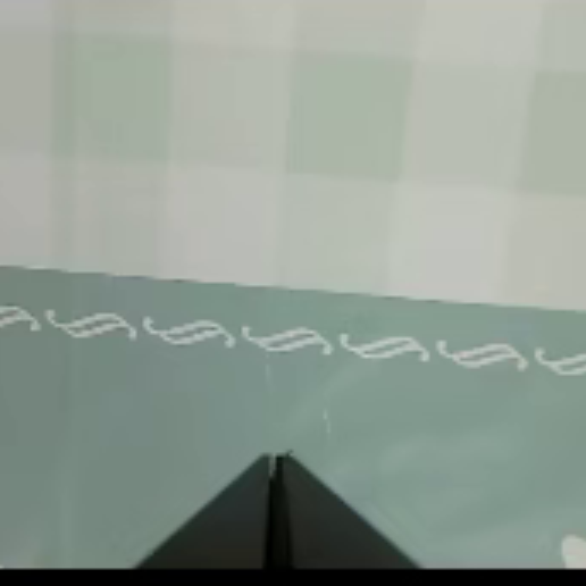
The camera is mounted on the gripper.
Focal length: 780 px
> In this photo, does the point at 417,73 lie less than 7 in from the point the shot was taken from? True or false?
false
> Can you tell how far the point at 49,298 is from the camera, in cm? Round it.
28
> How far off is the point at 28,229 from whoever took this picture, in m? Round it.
0.28
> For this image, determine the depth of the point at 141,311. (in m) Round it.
0.29
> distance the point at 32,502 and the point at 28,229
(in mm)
108
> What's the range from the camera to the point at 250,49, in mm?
268
